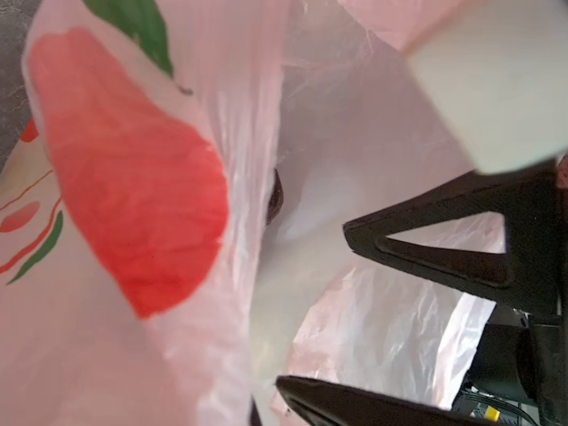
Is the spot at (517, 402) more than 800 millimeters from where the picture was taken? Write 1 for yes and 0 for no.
0
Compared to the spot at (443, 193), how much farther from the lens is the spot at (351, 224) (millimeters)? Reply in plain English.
By about 24 millimeters.
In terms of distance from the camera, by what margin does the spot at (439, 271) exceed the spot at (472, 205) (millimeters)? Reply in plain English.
Estimated 27 millimeters.
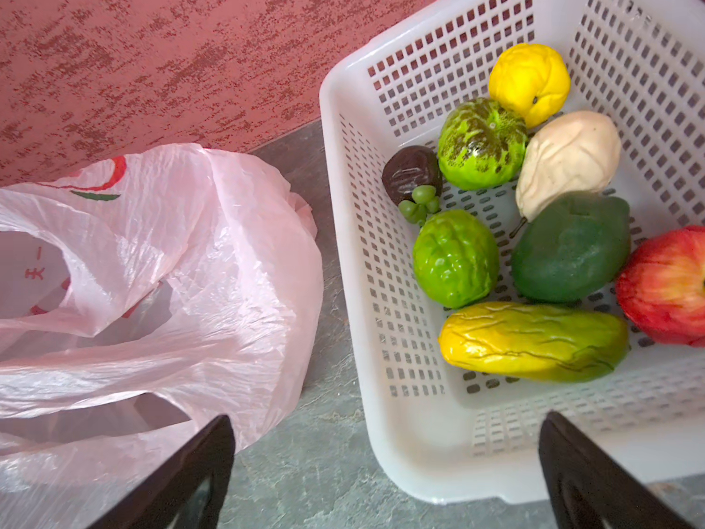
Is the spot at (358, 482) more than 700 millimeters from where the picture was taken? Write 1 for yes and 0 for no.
0
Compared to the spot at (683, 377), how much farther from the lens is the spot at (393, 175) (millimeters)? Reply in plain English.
By about 121 millimeters.
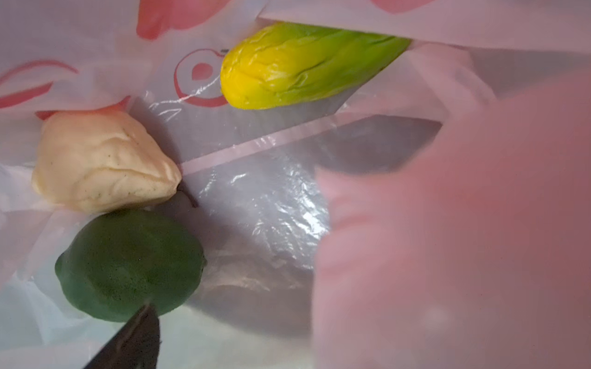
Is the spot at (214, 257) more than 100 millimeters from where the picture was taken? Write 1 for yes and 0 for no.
1
